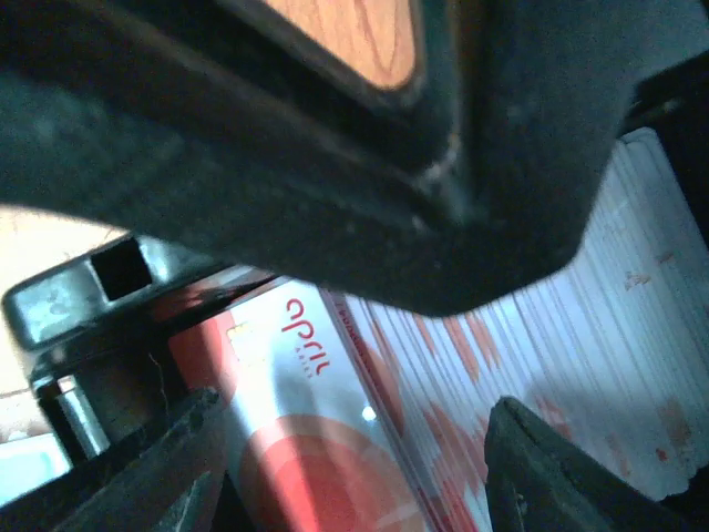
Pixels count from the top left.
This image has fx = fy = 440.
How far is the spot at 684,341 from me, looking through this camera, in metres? That's 0.109 m.
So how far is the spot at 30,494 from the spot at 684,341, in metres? Roughly 0.136 m.
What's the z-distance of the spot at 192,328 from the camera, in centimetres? The camera is 11.7 cm from the spot at 192,328.
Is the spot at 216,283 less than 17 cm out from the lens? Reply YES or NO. YES
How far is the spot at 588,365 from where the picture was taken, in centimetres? 10.9 cm, roughly.
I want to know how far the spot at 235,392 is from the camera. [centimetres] Approximately 11.6 cm.
